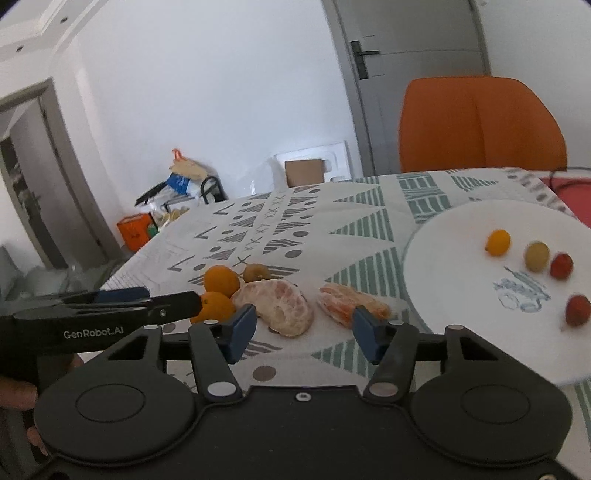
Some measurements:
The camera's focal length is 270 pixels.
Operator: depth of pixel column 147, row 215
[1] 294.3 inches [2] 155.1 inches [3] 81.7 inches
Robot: [3]
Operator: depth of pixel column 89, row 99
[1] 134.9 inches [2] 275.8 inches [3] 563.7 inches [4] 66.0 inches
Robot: [4]
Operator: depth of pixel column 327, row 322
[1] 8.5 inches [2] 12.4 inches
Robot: [1]
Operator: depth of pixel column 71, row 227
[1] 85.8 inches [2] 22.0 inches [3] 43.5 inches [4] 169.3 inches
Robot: [1]
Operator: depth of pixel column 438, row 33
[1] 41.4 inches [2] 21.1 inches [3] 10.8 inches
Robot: [1]
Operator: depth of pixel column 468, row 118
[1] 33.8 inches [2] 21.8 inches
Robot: [2]
